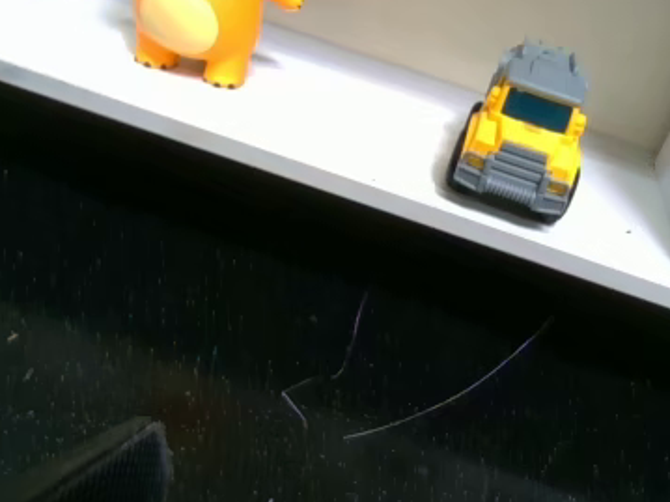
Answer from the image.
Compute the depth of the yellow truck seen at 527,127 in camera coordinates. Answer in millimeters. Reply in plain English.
From the lens, the yellow truck seen at 527,127 is about 283 millimeters away.
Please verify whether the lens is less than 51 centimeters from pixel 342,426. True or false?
true
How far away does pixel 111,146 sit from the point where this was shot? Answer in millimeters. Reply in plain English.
The depth of pixel 111,146 is 468 millimeters.
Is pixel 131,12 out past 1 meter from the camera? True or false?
false
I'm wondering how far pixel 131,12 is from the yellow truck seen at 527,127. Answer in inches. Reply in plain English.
Measured point to point, the yellow truck seen at 527,127 and pixel 131,12 are 11.5 inches apart.
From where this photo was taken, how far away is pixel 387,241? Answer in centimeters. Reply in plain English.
The z-distance from the camera to pixel 387,241 is 43.3 centimeters.
